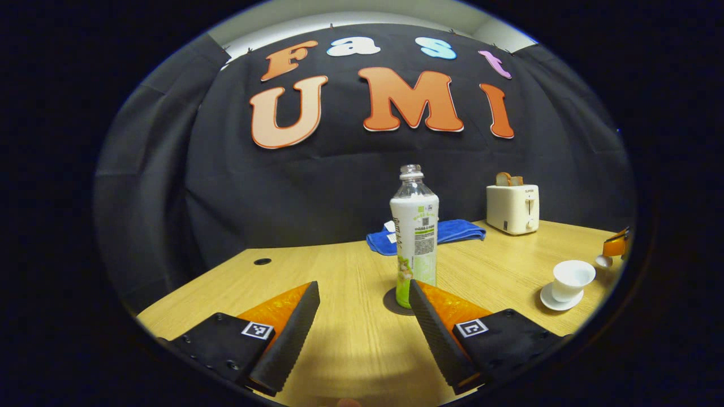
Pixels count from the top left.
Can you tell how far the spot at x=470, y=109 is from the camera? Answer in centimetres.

53.3 centimetres

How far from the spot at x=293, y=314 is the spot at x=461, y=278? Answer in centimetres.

30.6 centimetres

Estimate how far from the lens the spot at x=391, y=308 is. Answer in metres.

0.233 metres

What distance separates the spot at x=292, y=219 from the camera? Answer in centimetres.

60.2 centimetres

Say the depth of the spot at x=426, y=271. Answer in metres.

0.212 metres

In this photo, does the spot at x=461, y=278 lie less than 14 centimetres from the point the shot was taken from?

No

